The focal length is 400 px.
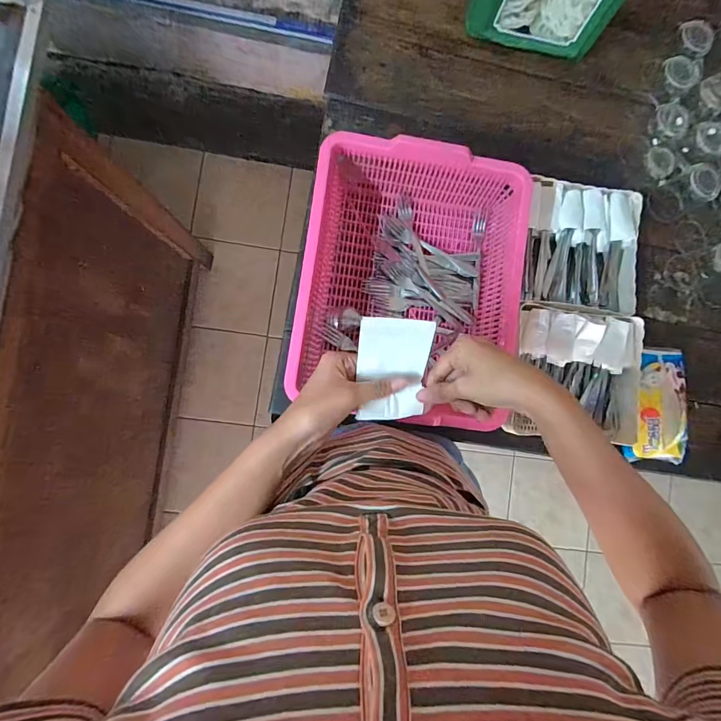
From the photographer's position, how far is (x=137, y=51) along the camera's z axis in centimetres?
131.3

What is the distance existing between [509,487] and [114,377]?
1189mm

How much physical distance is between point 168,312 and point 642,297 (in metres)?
1.09

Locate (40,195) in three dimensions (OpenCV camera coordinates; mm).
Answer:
(-486, -252, 631)

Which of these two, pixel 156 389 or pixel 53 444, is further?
pixel 156 389

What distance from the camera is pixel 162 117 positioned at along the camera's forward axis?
1.44 m

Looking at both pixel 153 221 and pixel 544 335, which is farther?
pixel 153 221

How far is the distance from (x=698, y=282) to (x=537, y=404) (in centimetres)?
58.4

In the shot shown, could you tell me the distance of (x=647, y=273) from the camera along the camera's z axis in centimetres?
70.3

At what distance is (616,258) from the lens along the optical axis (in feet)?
2.15

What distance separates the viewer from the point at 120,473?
95.6 cm

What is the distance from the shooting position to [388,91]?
2.268 feet

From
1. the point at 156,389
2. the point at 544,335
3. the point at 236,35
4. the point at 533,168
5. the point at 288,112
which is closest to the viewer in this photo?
the point at 544,335

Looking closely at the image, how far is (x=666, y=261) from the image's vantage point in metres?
0.70

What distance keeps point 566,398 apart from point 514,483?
3.845ft

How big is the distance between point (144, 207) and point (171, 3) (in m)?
0.76

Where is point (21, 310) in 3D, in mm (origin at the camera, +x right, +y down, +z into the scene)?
(-504, -76, 622)

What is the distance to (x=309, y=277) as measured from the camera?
0.55 meters

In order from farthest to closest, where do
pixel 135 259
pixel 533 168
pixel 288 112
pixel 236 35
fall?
pixel 288 112 → pixel 236 35 → pixel 135 259 → pixel 533 168

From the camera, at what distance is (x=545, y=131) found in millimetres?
705

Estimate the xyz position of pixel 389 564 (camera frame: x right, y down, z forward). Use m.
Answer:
(0.017, 0.111, 0.218)

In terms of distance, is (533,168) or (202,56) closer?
(533,168)

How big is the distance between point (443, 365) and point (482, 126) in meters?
0.55
